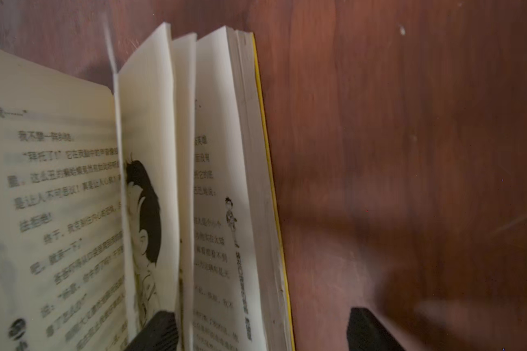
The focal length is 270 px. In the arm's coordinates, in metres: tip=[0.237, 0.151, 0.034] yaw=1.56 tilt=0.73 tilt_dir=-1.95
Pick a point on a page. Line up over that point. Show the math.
Page: pixel (20, 123)
Spot straight below the gripper: (313, 282)
Error right in the picture ≈ -0.083 m
Error up in the picture ≈ 0.064 m
Picture right, in the arm's axes = (cos(yaw), sin(yaw)) = (cos(1.56), sin(1.56)) = (0.011, 1.000)
Picture up, in the arm's axes = (-sin(yaw), cos(yaw)) = (-1.000, 0.011)
Move = error right × picture right + error up × picture up = -0.083 × (0.011, 1.000) + 0.064 × (-1.000, 0.011) = (-0.065, -0.082) m
Target = tip + move = (0.237, 0.151) + (-0.065, -0.082) = (0.172, 0.069) m
Distance to move = √((-0.065)² + (-0.082)²) = 0.105 m
Lined up to begin with (within 0.02 m)? 0.105 ≥ 0.02, so no
